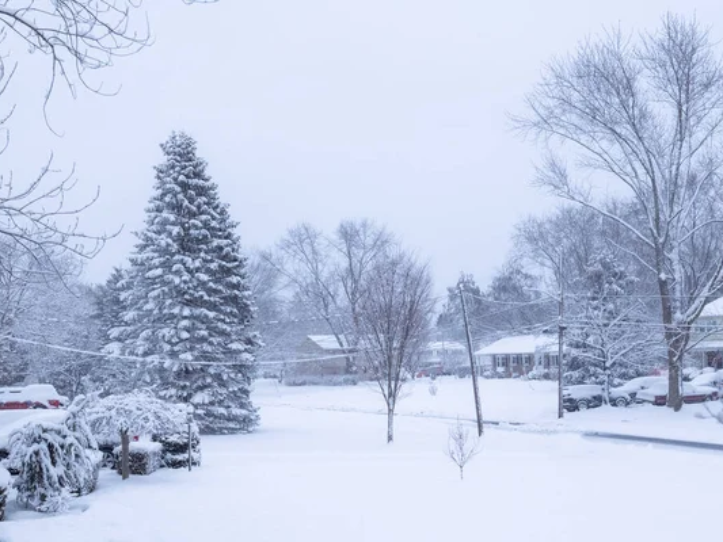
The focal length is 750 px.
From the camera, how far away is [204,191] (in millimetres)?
31559

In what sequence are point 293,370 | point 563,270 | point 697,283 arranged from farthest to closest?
point 293,370 > point 563,270 > point 697,283

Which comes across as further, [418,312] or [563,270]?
[563,270]

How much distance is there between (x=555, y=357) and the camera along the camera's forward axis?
61.0 meters

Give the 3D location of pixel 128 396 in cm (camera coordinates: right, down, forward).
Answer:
(-524, 282, 1668)

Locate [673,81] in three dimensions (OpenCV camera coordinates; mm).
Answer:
(12019, -7293, 29125)

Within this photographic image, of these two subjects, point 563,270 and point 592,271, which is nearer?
point 592,271

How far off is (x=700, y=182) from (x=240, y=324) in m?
19.6

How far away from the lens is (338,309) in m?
66.9

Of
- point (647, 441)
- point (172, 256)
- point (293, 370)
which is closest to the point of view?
point (647, 441)

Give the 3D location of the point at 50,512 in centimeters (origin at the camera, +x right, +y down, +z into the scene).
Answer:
(-444, 346, 1060)

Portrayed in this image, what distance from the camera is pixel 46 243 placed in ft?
17.8

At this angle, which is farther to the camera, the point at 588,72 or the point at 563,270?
the point at 563,270

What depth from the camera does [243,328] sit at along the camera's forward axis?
31.9 metres

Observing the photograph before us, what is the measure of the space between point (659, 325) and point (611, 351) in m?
4.44

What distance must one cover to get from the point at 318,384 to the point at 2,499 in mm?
54385

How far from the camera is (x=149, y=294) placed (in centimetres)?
2999

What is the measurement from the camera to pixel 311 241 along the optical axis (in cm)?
6748

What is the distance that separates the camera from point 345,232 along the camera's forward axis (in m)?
66.5

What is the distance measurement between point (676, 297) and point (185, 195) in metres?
20.5

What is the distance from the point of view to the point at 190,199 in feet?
102

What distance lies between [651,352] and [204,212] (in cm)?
2331

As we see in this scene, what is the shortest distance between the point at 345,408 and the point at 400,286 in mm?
17598
